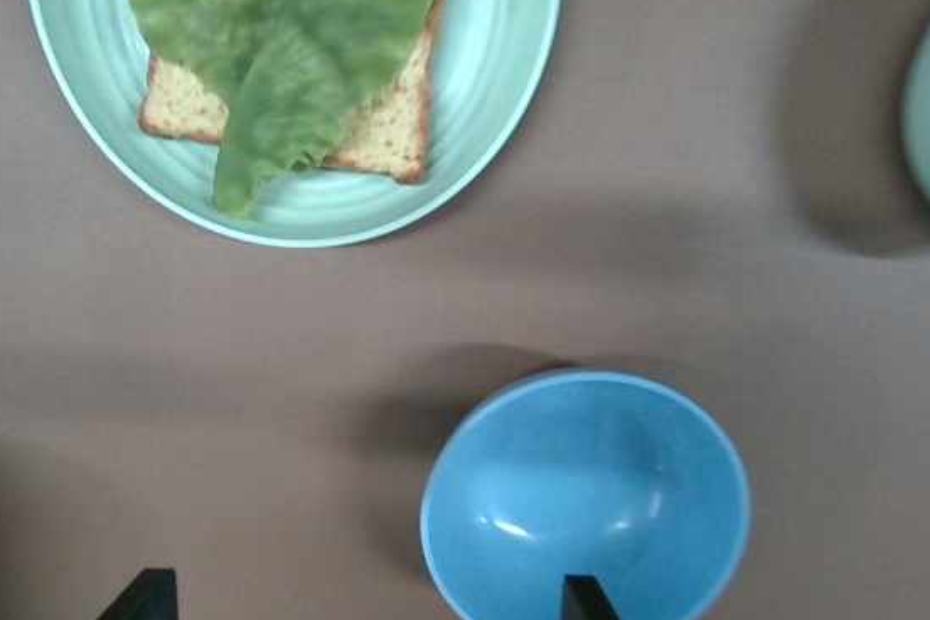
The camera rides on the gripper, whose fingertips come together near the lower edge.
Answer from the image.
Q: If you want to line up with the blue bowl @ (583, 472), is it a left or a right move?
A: Right
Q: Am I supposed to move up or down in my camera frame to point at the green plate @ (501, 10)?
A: Up
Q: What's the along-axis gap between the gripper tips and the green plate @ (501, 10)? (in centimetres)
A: 10.9 centimetres
